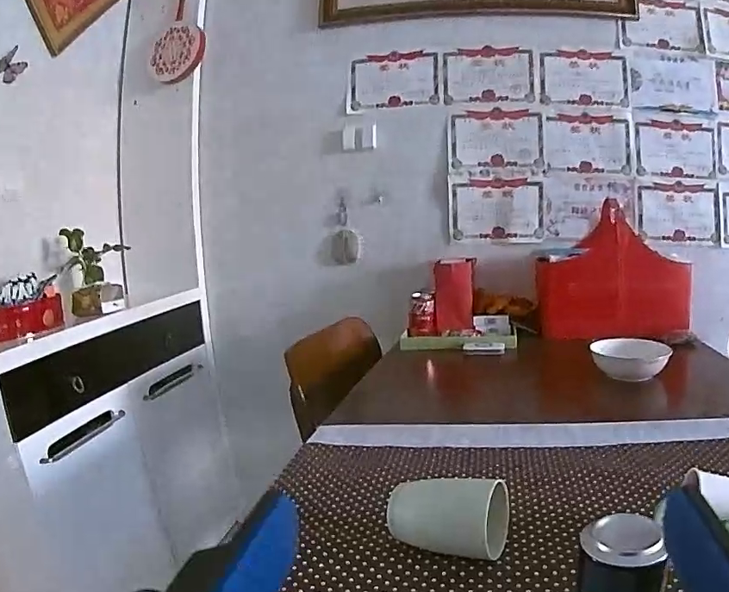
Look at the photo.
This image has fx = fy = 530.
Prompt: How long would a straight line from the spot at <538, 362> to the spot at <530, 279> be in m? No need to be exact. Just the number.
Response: 0.5

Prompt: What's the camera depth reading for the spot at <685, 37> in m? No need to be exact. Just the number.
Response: 1.3

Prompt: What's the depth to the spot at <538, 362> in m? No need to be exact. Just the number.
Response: 1.1

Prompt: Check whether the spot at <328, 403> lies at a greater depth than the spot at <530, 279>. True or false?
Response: False.

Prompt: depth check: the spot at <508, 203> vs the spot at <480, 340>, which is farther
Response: spot at <508, 203>

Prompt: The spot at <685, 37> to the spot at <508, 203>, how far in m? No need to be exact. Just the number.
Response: 0.8

